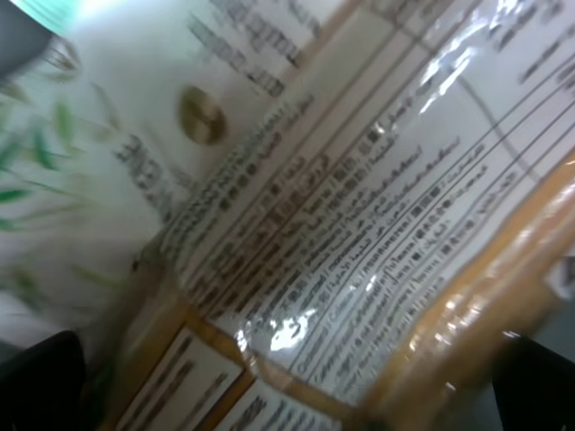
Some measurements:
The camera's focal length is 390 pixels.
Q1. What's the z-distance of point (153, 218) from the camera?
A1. Point (153, 218) appears at a camera distance of 10.2cm.

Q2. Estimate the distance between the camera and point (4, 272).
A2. From the viewpoint of this photo, point (4, 272) is 10.0cm away.

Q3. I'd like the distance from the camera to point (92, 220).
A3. Along the camera's viewing axis, point (92, 220) is 9.9cm out.

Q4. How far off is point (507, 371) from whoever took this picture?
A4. From the look of it, point (507, 371) is 8.3cm from the camera.

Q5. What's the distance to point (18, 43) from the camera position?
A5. In this image, the depth of point (18, 43) is roughly 9.6cm.

